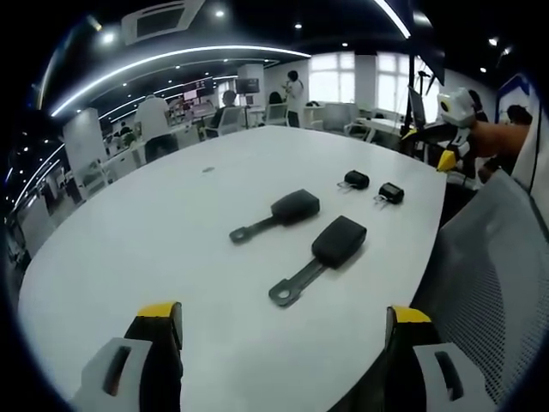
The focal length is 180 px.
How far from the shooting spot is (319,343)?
14.6 cm

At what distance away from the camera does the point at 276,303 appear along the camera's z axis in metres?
0.18

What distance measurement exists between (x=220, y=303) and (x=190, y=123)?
2894 mm

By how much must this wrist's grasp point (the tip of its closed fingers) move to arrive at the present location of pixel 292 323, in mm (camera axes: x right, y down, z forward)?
(7, 50, 52)

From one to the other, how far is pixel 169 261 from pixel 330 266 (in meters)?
0.23

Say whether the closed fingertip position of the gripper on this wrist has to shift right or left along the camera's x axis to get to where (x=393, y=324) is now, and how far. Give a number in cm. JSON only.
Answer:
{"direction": "right", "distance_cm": 5.6}

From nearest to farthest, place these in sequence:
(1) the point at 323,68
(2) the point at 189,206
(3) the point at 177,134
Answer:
(2) the point at 189,206
(3) the point at 177,134
(1) the point at 323,68

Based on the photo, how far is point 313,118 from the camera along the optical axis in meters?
3.13

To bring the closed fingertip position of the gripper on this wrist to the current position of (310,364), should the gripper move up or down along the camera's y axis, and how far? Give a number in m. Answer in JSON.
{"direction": "down", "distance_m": 0.079}

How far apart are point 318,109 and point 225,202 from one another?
3.48 metres

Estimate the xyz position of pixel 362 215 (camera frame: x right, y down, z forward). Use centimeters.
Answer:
(14.3, -0.7, 30.2)

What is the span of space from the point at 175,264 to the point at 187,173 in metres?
0.37

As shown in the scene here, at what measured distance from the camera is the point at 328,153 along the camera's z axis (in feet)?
1.86

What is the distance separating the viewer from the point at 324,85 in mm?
3918

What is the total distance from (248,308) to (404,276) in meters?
0.20

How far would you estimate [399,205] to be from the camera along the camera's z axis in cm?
32.1

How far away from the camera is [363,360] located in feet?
0.41

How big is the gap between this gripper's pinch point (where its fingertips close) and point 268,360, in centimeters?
8.1

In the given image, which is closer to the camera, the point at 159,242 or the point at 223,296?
the point at 223,296

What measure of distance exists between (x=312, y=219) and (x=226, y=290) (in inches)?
6.92

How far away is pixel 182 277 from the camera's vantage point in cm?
21.4

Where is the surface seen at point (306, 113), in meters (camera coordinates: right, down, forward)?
(0.480, -2.062, 3.121)

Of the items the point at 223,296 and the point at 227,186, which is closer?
the point at 223,296

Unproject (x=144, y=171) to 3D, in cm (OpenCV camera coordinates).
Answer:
(-59.8, -20.7, 60.3)

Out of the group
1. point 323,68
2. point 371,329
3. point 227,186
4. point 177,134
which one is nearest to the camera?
point 371,329

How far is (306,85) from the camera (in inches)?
165.56

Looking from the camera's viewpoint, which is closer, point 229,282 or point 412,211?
point 229,282
